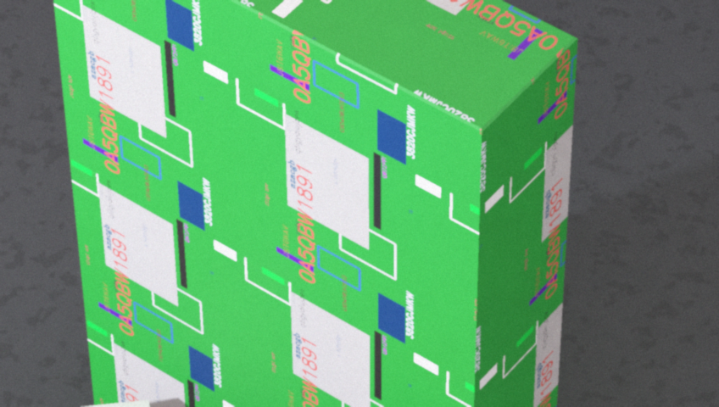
how far away is the spot at (181,169) from the camera in this shot The spot at (181,169) has a depth from the camera of 3.8 feet.
Give me the depth of the spot at (490,188). From the viewpoint of this photo, the spot at (490,188) is 3.5 feet away.
Has the spot at (588,168) got more than 6.6 feet of space between it and the camera? No
checking depth order, the spot at (528,339) or the spot at (80,335) nearer the camera? Measured from the camera, the closer of the spot at (528,339) and the spot at (80,335) is the spot at (528,339).
What is the distance between the camera and the spot at (203,347)? From where the picture was taken, the spot at (203,347) is about 4.1 feet away.
please estimate depth for the spot at (127,288) The range from the camera to the spot at (127,288) is 4.1 feet.
how far is it the spot at (127,288) to the spot at (588,168) The estimated distance from the spot at (588,168) to the spot at (127,288) is 0.9 feet.
The spot at (203,347) is how far from the spot at (181,169)? The spot at (181,169) and the spot at (203,347) sit about 0.3 feet from each other.
